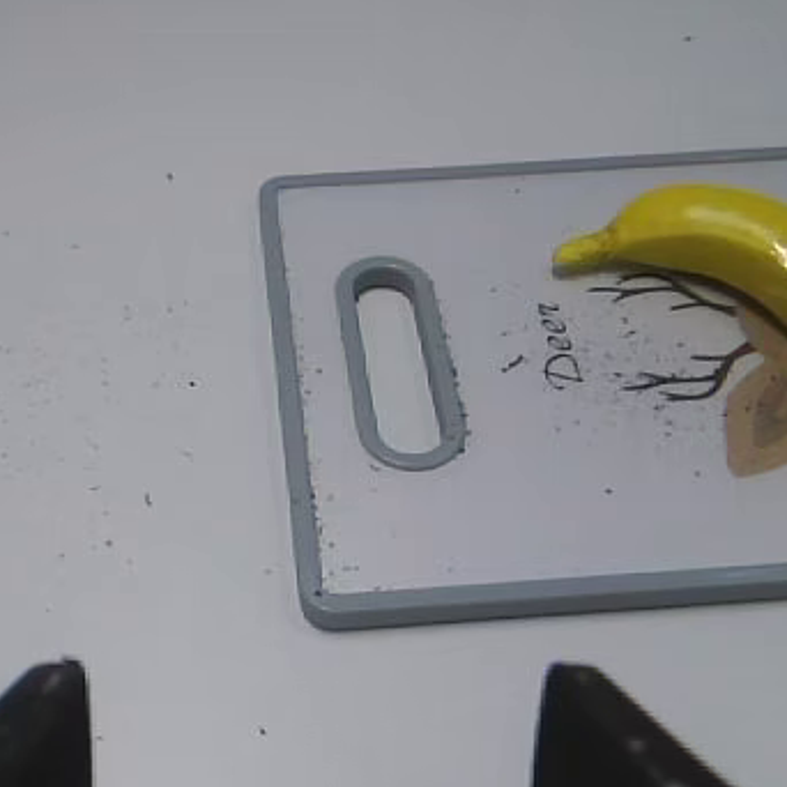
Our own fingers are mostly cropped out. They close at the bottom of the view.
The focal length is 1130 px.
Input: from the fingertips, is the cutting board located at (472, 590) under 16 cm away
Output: no
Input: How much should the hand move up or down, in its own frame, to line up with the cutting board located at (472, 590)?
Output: down by 10.5 cm
